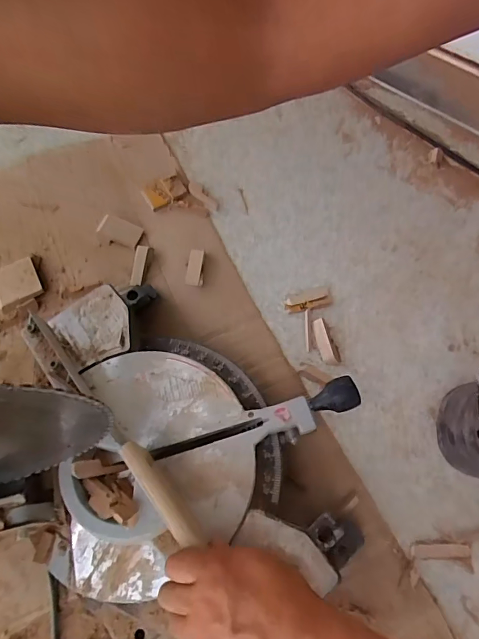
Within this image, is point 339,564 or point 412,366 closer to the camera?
point 339,564

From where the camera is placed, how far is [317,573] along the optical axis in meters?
0.421

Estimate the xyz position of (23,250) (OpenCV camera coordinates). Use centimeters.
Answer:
(-34.8, -11.2, 67.7)

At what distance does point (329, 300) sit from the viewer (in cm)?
63.3

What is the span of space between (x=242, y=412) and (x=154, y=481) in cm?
13.1

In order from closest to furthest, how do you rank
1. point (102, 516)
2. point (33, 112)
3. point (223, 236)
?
1. point (33, 112)
2. point (102, 516)
3. point (223, 236)

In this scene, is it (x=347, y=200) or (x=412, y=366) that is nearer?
(x=412, y=366)

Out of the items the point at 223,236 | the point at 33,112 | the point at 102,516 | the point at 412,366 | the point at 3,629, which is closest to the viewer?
the point at 33,112

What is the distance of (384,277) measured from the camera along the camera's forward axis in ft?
2.148

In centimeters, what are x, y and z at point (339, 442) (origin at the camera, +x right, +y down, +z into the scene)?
(12.9, 15.8, 54.7)

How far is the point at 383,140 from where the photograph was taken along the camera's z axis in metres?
0.757

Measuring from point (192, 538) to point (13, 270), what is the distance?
1.583 feet

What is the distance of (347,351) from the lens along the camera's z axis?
0.606 metres

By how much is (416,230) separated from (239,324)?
1.113 feet

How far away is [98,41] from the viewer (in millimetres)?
179

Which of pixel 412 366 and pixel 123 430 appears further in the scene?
pixel 412 366

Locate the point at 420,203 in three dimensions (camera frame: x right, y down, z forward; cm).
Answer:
(31.0, -19.8, 71.3)

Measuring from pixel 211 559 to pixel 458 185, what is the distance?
694 millimetres

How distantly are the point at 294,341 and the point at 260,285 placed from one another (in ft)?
0.340

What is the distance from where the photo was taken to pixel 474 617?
466 millimetres

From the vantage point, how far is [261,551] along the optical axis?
0.363m

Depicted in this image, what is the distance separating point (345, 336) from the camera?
61.6cm

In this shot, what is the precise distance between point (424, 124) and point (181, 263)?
0.513m
